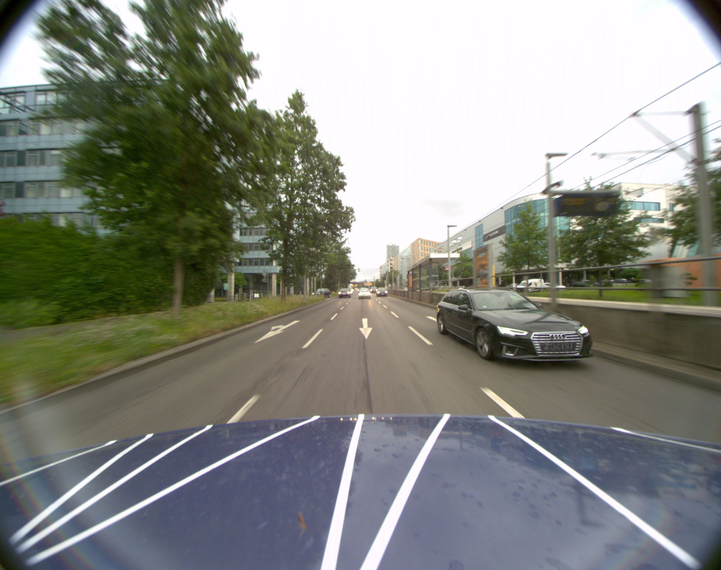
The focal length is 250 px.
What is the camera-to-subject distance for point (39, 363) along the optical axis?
17.0 ft

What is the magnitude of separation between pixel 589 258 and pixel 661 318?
2980 cm

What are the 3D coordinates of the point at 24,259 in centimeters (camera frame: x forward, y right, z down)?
(1037, -1383, -115)

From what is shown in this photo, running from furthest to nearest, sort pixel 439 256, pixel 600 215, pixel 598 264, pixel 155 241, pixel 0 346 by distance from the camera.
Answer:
pixel 598 264 > pixel 439 256 > pixel 155 241 > pixel 600 215 > pixel 0 346

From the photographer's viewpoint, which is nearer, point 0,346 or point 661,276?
point 661,276

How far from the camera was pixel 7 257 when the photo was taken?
10.1 meters

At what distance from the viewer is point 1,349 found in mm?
4932

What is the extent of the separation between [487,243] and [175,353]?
78332 millimetres

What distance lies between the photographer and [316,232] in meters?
22.4

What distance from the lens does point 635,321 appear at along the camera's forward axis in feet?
16.3

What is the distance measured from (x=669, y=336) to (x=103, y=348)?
11.3 meters

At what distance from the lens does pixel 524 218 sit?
1527 inches

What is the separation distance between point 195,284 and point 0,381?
1537 centimetres

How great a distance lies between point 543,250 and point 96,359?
159 feet

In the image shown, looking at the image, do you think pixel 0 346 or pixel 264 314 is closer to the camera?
pixel 0 346

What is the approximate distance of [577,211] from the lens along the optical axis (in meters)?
6.94

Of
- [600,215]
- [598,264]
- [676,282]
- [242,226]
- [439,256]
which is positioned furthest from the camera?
[598,264]

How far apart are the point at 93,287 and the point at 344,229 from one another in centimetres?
1512

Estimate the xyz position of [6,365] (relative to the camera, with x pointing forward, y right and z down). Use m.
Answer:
(4.65, -6.53, 1.42)

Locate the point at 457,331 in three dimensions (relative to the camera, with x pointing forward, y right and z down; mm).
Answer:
(6597, 2490, 1125)

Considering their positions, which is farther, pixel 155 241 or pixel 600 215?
pixel 155 241

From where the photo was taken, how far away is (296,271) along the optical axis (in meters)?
19.4

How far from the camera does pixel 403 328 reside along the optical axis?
9.91 meters
